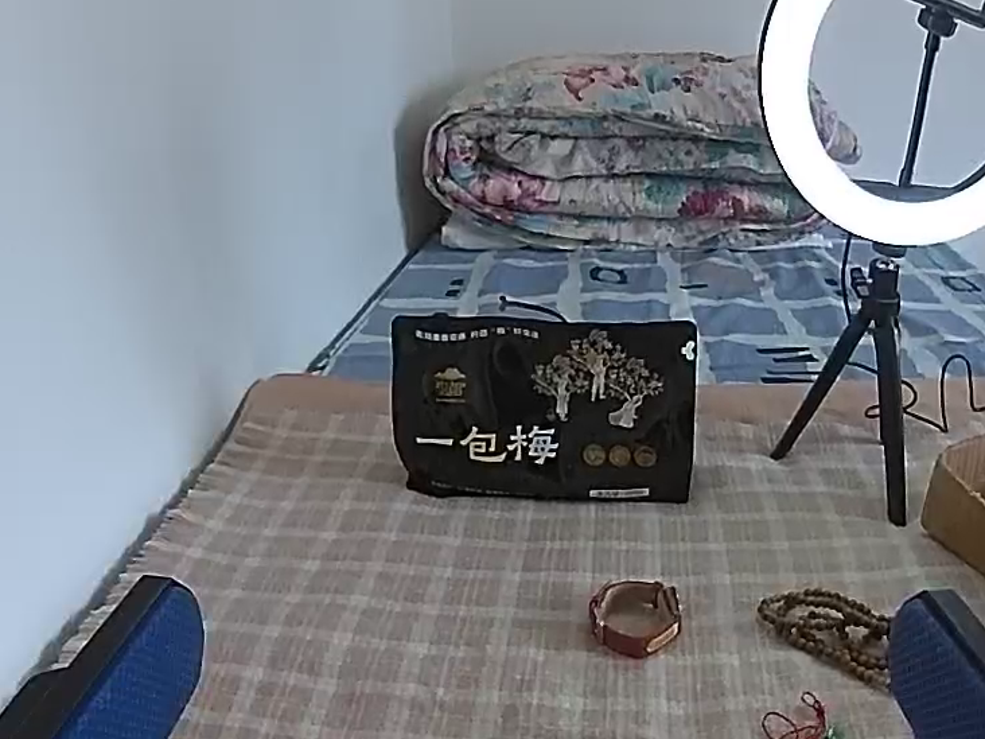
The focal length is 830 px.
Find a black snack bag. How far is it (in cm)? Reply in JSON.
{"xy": [502, 405], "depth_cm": 64.1}
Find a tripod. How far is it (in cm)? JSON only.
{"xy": [875, 314], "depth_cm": 61.6}
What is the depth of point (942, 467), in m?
0.551
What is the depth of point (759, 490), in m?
0.655
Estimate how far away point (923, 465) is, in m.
0.677
